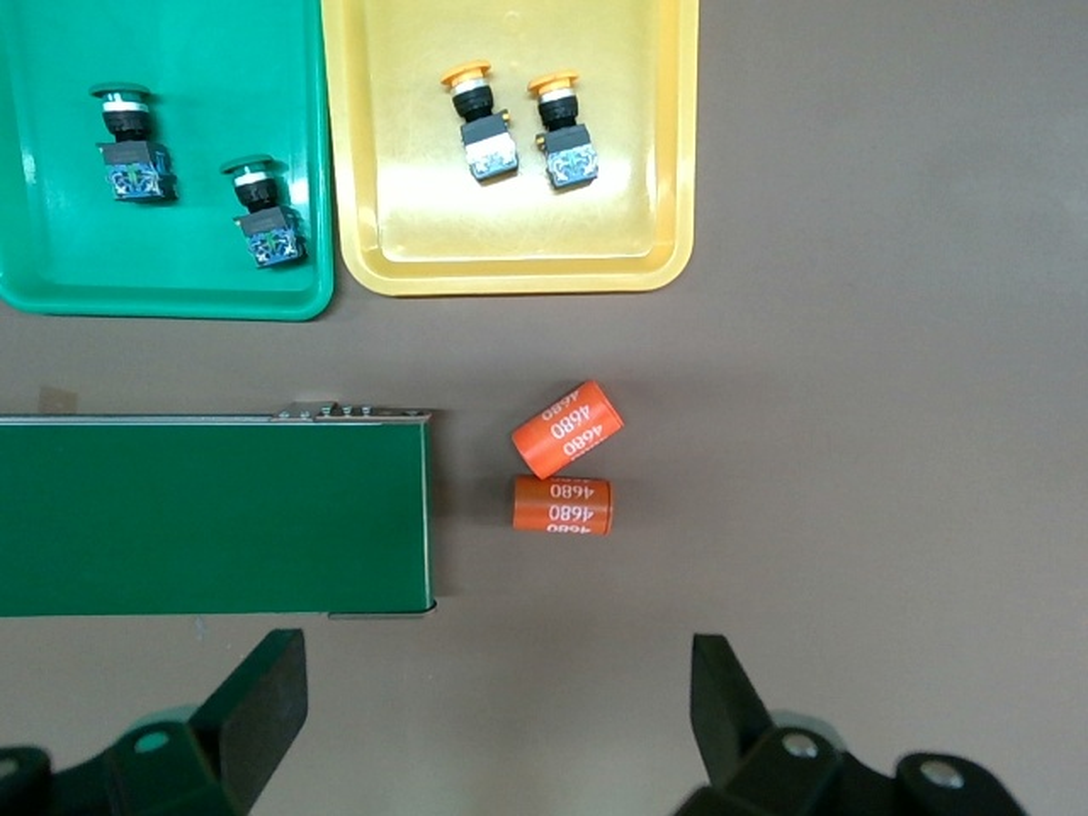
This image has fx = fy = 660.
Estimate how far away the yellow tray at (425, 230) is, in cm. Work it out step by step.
Real size ~ 26.5 cm
Opposite edges: (334, 147), (694, 147)
Size in the image = 694 - 334 = 360 px
Distance = focal length * real size / size in the image = 660 * 26.5 / 360 = 48.6 cm
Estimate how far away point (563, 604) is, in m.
0.585
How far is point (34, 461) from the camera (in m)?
0.468
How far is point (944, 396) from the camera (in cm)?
55.8
